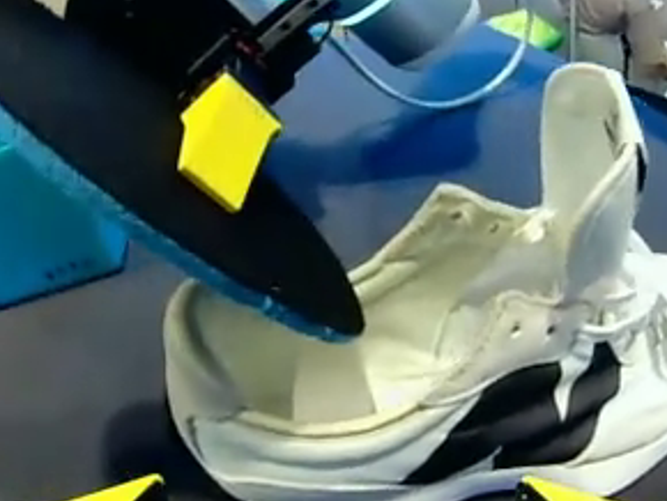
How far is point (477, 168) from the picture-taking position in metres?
0.437

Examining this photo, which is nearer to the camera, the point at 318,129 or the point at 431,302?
the point at 431,302

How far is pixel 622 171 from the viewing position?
11.0 cm

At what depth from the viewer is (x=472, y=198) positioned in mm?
179

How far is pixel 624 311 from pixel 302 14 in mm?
172

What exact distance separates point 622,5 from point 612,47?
19.0 cm

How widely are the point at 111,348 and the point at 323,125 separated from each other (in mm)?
367

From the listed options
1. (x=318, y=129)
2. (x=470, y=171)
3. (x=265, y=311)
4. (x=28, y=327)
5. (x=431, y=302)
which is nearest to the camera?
(x=265, y=311)

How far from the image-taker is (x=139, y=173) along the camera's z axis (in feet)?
0.329

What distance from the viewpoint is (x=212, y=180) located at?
0.126 meters

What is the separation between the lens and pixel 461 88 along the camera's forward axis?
622 mm

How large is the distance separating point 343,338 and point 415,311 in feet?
0.225

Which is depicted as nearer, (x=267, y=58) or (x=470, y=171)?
(x=267, y=58)

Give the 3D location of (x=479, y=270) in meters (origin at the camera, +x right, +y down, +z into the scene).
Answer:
(0.058, 0.007, 0.189)

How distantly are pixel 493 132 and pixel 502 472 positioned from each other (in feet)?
1.336

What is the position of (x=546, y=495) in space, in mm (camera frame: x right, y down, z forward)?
(48, 54, 91)

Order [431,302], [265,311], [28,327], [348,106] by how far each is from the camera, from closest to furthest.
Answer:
1. [265,311]
2. [431,302]
3. [28,327]
4. [348,106]

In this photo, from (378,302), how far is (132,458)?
0.168 m

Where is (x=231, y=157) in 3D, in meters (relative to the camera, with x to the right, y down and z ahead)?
(-0.029, -0.027, 0.134)

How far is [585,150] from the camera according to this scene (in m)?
0.151

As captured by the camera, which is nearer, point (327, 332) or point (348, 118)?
point (327, 332)

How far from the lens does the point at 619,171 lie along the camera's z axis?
11.0 centimetres

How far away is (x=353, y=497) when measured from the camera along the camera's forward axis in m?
0.167
